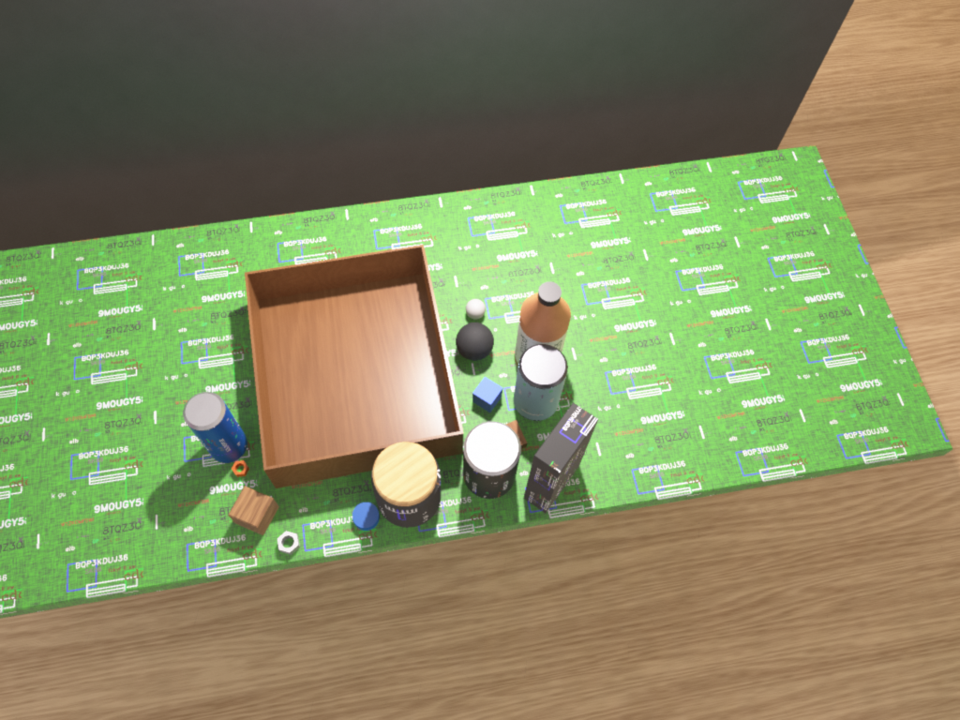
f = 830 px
Input: Please give distance of the point at (570, 459) from the block seen at (253, 510). Tell me briefly.
Output: Somewhere around 42.2 cm.
Input: Is the block seen at (253, 510) farther from the camera than the point at (594, 159)?
Output: no
Input: What's the depth to the box seen at (559, 457)? Tell me briefly.
Output: I'd say 99.7 cm.
Input: How far is the box seen at (559, 457) from the cap seen at (366, 516)? Tell me briefly.
Output: The distance is about 29.4 cm.
Input: What is the distance between the camera and the ball seen at (474, 341)? Tell me briefly.
Output: The ball seen at (474, 341) sits about 119.9 cm away.
